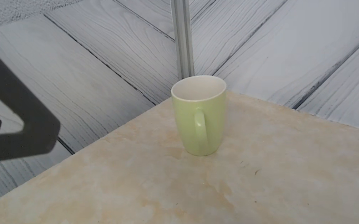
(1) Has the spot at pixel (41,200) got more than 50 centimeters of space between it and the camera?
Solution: No
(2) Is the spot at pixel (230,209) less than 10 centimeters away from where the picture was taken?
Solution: No
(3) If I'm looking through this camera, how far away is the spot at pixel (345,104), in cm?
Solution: 41.3 centimeters
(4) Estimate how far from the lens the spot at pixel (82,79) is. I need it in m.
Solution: 0.457 meters
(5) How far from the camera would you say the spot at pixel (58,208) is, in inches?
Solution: 12.5 inches
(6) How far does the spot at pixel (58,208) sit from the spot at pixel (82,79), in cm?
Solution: 23.2 centimeters
